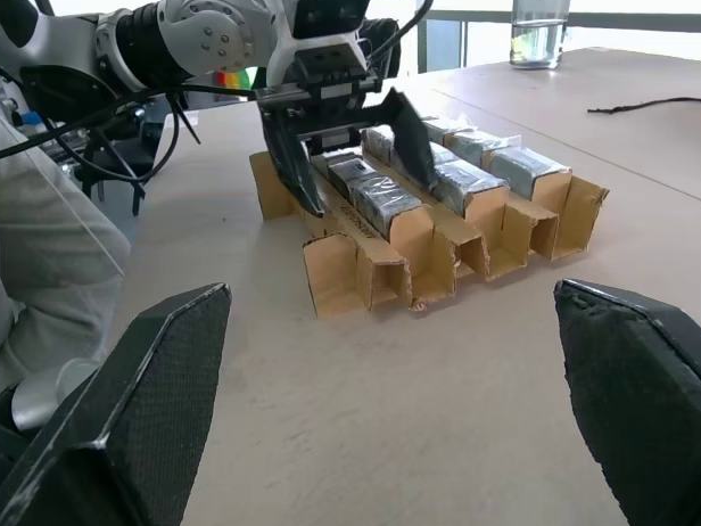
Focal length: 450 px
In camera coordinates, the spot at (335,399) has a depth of 19.0cm.
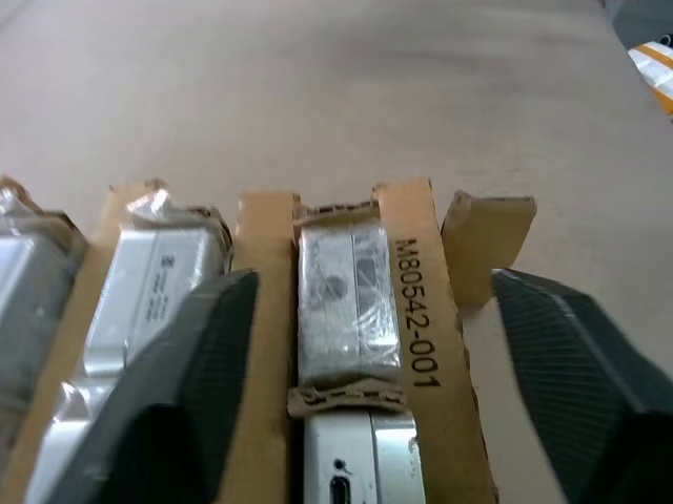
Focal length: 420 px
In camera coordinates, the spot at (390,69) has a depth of 22.7cm.
